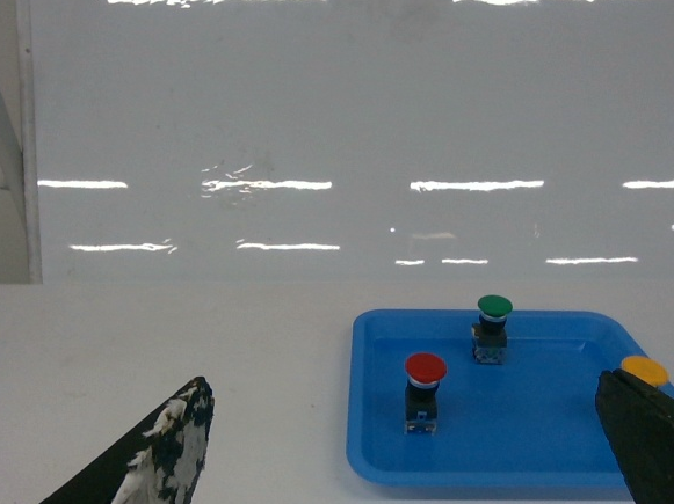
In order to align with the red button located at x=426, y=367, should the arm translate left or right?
Confirmed: right.
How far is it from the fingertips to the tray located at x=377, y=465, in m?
Around 0.339 meters, I'd say.
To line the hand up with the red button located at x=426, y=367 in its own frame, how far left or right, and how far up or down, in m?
Go 0.047 meters to the right and 0.205 meters down.
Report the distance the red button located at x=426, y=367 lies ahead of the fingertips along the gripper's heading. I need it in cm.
Roughly 24.6 centimeters.
